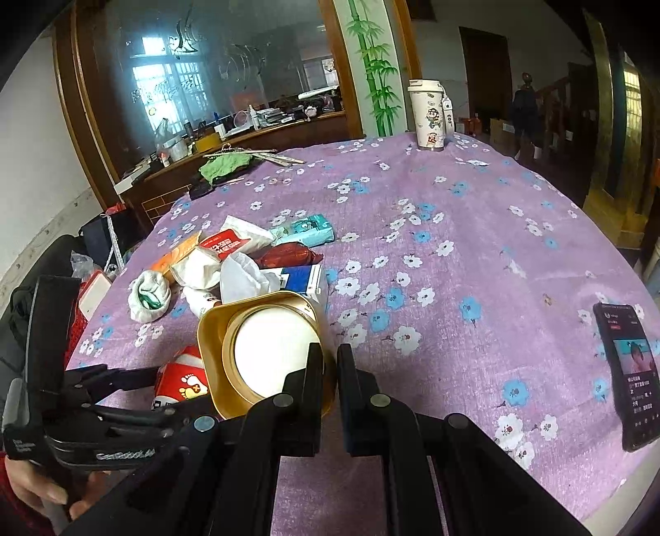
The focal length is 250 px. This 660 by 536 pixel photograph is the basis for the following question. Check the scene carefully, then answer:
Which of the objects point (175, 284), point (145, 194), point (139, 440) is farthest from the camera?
point (145, 194)

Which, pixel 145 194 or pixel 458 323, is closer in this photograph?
pixel 458 323

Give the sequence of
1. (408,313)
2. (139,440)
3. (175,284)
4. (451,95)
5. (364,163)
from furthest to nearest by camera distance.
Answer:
1. (451,95)
2. (364,163)
3. (175,284)
4. (408,313)
5. (139,440)

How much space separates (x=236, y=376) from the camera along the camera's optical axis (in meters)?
0.13

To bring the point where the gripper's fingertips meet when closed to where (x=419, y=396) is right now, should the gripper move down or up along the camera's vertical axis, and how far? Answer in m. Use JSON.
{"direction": "down", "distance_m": 0.041}

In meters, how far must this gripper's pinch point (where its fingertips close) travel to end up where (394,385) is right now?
0.07

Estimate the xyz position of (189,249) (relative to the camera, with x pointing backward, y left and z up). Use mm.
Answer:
(-302, 182, 47)

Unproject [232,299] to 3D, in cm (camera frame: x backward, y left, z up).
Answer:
(-17.3, 6.7, -1.1)

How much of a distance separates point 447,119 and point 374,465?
667mm

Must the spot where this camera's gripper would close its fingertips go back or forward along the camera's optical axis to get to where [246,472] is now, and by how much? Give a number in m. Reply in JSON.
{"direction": "back", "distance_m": 0.082}

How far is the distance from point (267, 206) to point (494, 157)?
20.37 inches

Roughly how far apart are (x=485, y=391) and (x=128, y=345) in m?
0.39

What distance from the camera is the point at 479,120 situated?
2617 mm

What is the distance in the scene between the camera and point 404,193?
1.210 feet

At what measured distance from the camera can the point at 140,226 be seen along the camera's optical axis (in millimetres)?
1124

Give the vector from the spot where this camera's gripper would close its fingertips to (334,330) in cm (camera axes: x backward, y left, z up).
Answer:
(-8.4, -0.6, -0.2)

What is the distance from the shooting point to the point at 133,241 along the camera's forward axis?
106.5 centimetres

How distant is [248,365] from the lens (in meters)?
0.13

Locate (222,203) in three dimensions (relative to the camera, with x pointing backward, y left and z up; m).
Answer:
(-0.508, 0.227, 0.181)

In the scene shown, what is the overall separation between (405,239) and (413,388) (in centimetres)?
17.9

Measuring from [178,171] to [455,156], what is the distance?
103.5 centimetres

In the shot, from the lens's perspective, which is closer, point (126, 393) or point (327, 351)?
point (327, 351)

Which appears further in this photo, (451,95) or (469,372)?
(451,95)

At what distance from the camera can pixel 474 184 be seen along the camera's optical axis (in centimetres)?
35.0

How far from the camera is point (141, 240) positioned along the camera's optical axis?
1.08m

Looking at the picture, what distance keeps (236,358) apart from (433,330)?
0.493ft

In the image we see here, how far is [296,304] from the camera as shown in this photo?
13.0 cm
